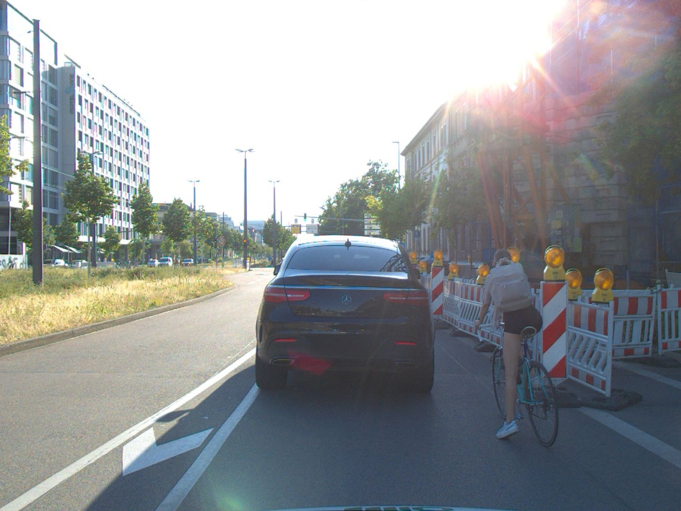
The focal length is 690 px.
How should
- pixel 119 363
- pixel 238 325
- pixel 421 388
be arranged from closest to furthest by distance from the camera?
pixel 421 388 → pixel 119 363 → pixel 238 325

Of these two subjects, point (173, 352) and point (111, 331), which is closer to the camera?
point (173, 352)

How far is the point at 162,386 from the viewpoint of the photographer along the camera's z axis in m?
8.03

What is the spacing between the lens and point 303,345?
23.0 feet

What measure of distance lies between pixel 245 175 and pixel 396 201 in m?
33.6

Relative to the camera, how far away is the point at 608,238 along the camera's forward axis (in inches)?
637

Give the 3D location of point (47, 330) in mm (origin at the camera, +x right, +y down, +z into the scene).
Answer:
(-4985, 1217, 11888)

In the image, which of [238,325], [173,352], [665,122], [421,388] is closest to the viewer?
[421,388]

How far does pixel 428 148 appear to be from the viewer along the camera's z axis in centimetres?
6043

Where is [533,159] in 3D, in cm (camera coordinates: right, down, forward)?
(414, -195, 1459)

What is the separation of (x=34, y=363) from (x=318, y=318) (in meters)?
4.80

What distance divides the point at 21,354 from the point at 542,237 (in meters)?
10.5

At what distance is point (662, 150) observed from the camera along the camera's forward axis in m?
11.9

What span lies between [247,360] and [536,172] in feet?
26.1

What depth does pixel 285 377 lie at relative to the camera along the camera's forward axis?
764cm

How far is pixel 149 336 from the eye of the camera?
12.8 metres

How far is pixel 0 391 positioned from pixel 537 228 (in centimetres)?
1175

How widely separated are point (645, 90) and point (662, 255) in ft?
28.9

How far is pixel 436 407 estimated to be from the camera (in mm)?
7192

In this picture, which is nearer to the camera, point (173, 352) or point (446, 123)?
point (173, 352)

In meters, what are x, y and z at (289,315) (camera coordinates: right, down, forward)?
(-0.52, 0.59, 7.07)

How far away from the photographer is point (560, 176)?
1702 centimetres
